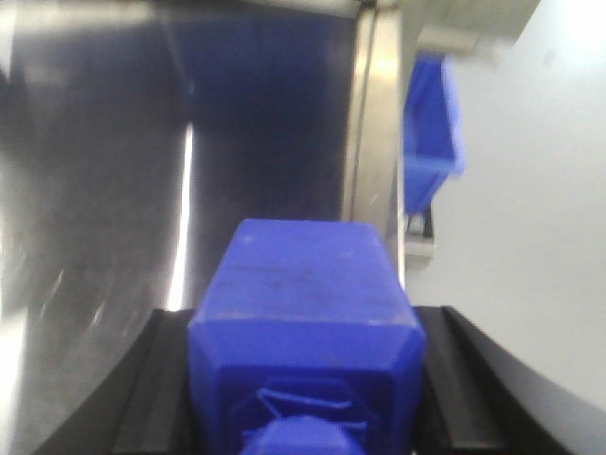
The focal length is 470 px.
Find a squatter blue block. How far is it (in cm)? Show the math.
Position in the image: (306, 327)
Opposite edges: (189, 337), (424, 337)
Size in the image = 424 - 189 = 235 px
True size ~ 3.9 cm
Distance from the camera = focal length * true size / size in the image = 470 * 3.9 / 235 = 7.8 cm
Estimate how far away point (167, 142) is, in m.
0.375
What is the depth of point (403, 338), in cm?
7.7
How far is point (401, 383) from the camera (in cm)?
7.6
